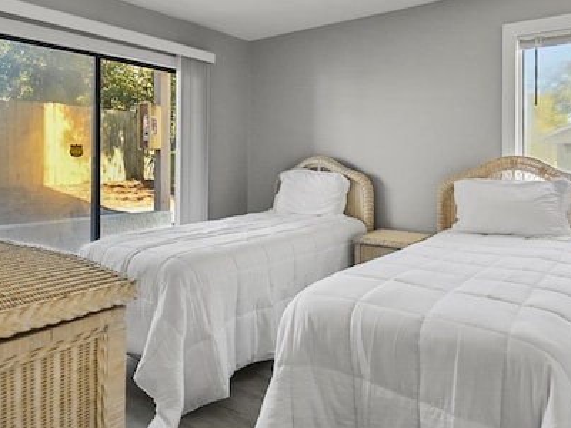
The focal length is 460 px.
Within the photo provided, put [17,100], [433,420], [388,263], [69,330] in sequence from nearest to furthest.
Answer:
1. [69,330]
2. [433,420]
3. [388,263]
4. [17,100]

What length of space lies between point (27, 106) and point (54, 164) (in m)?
0.43

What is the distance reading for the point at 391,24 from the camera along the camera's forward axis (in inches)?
148

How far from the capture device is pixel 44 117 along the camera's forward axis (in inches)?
132

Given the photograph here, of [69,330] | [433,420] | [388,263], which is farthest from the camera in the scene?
[388,263]

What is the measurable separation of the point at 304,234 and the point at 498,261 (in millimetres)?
1344

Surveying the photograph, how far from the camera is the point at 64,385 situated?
2.00ft

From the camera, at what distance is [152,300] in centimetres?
234

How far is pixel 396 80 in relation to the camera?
148 inches

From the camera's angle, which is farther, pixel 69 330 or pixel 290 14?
pixel 290 14

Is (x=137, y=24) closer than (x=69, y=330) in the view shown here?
No

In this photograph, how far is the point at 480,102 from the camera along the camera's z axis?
131 inches

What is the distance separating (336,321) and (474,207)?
5.84 feet

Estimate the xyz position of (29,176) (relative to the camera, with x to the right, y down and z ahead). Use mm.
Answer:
(-1761, -266, 3333)

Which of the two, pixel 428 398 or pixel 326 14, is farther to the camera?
pixel 326 14

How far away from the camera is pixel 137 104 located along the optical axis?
3.97 meters

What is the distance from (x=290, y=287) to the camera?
9.53 feet

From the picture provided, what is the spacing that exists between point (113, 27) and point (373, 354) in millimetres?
3081

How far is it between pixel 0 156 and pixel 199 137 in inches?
60.4

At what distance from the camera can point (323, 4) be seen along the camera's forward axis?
12.0 ft

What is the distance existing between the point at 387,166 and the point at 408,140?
285 mm

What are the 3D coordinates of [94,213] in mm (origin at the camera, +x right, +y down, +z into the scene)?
(-1443, -10, 3652)

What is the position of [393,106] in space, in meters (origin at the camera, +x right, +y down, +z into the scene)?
(0.90, -0.90, 3.79)
